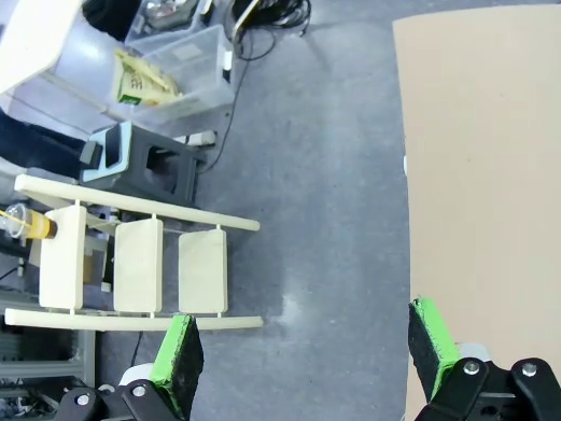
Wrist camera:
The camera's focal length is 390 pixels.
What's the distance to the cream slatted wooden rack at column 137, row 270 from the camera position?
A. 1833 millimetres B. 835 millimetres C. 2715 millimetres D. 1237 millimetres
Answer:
D
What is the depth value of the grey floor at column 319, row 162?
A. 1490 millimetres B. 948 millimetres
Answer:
A
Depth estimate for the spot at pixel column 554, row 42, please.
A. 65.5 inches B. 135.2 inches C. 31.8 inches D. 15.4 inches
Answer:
D
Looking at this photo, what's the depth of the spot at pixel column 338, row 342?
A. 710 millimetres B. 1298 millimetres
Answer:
B
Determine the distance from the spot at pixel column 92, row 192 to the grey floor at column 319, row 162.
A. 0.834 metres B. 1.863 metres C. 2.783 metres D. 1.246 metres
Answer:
A
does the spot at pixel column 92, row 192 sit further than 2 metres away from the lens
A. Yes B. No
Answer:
B
